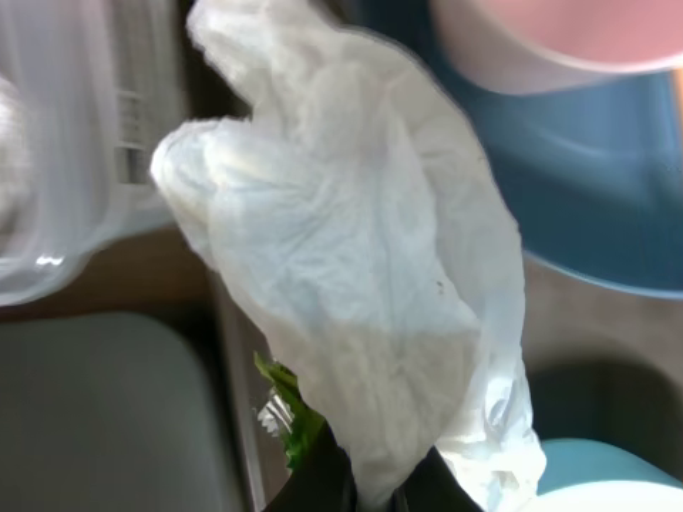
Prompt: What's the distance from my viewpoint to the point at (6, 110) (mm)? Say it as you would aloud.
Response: One hundred sixty-seven millimetres

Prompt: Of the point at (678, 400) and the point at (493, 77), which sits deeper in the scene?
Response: The point at (678, 400)

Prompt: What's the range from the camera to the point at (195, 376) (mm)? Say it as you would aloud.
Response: One hundred ninety-seven millimetres

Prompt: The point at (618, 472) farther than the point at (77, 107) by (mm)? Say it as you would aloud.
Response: Forty-seven millimetres

